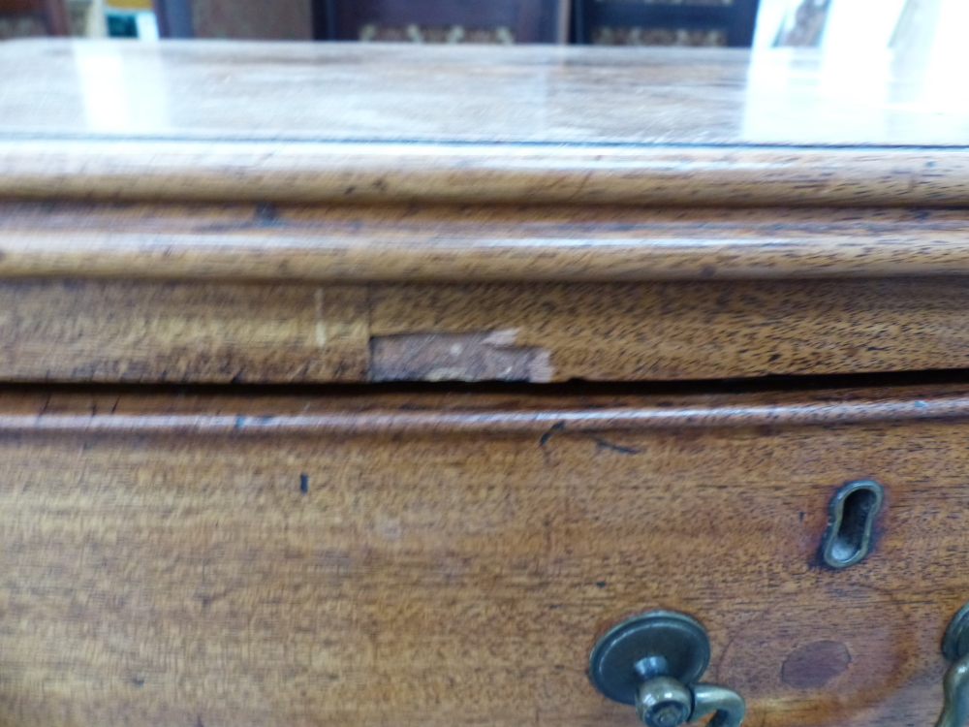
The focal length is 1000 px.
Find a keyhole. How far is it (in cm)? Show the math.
Location: (851, 522)
Edge pixels: (834, 567), (867, 480)
Size in the image = sqrt((867 - 834)^2 + (567 - 480)^2) = 93 px
Actual size ≈ 2.3 cm
Distance from the camera = focal length * actual size / size in the image = 1000 * 2.3 / 93 = 24.7 cm
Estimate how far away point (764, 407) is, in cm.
23.3
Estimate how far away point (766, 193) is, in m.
0.210
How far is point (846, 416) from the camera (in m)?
0.233
